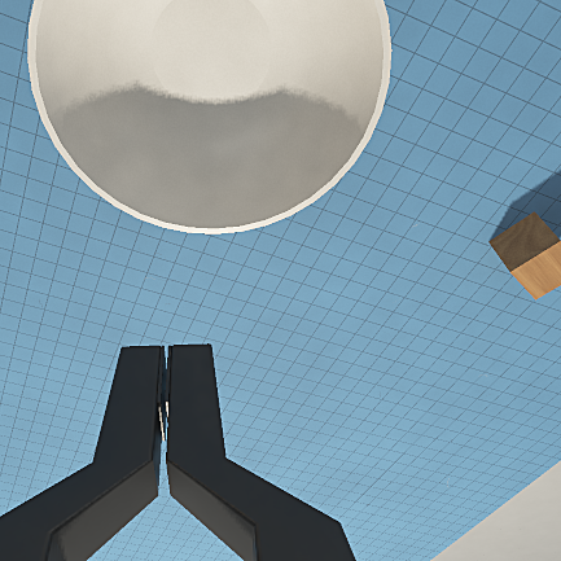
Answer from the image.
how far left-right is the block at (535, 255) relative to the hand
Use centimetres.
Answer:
Right by 18.5 centimetres
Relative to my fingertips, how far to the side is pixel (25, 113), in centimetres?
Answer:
Left by 8.1 centimetres
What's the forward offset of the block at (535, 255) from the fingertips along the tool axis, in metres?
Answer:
0.142 metres
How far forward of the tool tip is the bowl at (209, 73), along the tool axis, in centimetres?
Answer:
17.4 centimetres
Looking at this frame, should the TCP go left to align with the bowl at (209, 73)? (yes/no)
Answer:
No
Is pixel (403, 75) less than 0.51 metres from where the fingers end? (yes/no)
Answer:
Yes
